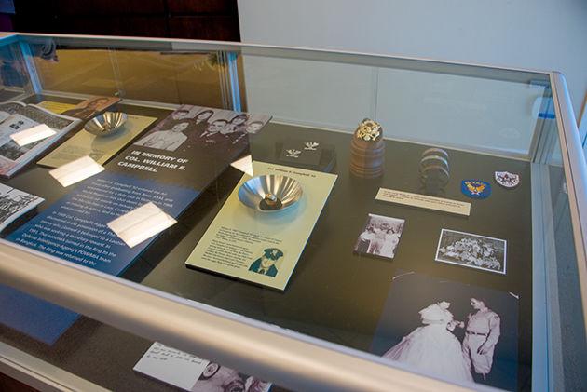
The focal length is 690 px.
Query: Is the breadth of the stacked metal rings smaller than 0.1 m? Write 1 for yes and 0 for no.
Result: 1
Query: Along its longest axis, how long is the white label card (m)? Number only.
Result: 0.19
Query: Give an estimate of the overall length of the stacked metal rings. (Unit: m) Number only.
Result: 0.10
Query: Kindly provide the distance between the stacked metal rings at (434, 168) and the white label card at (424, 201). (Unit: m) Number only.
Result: 0.10
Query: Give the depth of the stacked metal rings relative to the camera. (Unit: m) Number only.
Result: 1.49
